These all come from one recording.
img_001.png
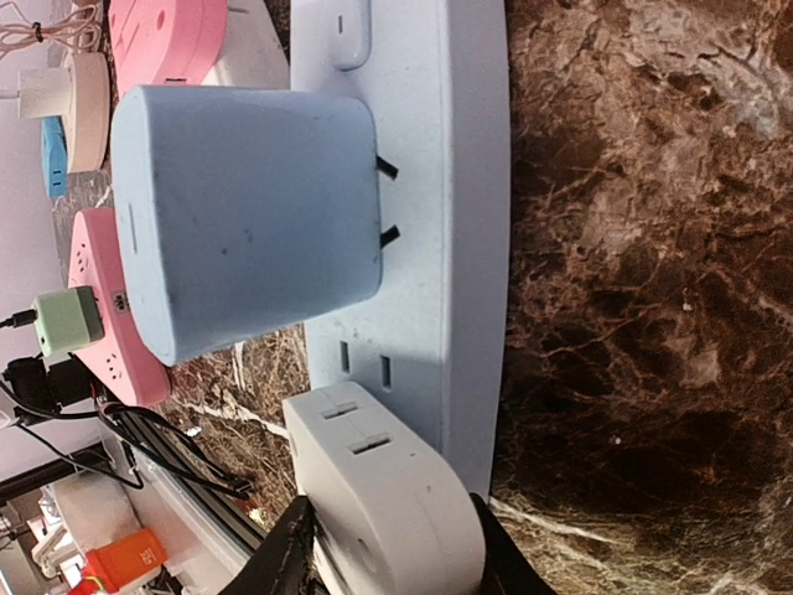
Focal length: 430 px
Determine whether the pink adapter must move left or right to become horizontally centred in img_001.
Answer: right
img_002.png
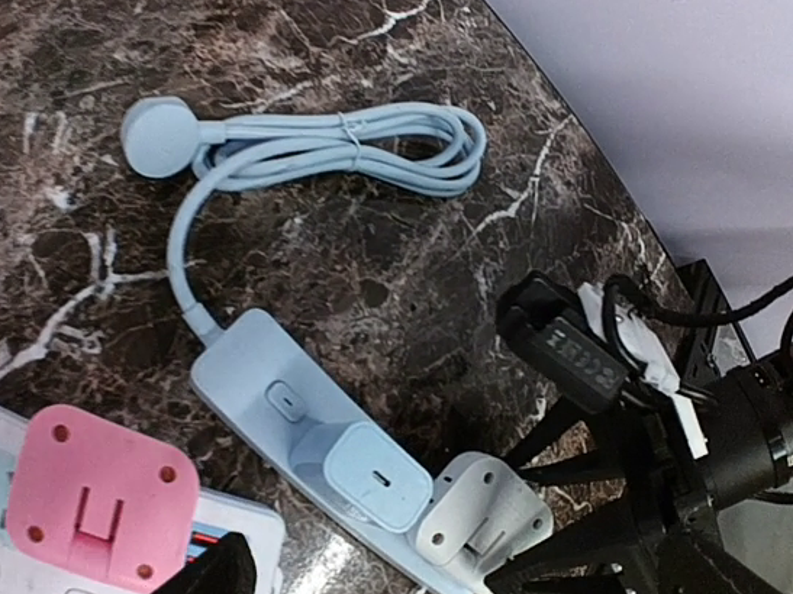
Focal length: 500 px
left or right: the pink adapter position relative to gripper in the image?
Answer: left
